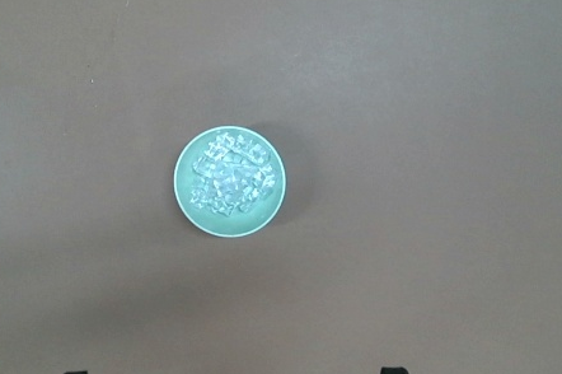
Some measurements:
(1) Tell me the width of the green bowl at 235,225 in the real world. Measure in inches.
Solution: Just about 5.3 inches.
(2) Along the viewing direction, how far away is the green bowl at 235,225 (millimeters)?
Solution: 613 millimeters from the camera.
